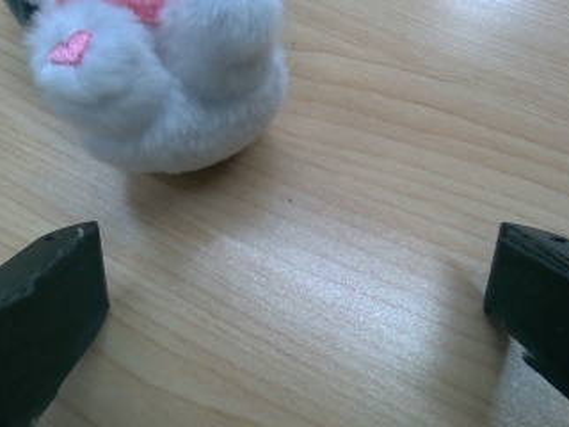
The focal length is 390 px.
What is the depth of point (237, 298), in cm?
10.0
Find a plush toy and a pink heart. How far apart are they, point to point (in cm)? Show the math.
Plush toy: pixel (160, 72), depth ~ 7.6 cm
Pink heart: pixel (66, 56), depth ~ 6.9 cm
Offset in the image plane ~ 1.5 cm
Depth offset = 7.6 - 6.9 = 0.7 cm
Total distance = sqrt(offset in the image plane**2 + depth offset**2) = sqrt(1.5**2 + 0.7**2) = 1.7 cm
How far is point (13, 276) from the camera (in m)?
0.062
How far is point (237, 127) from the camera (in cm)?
9.1
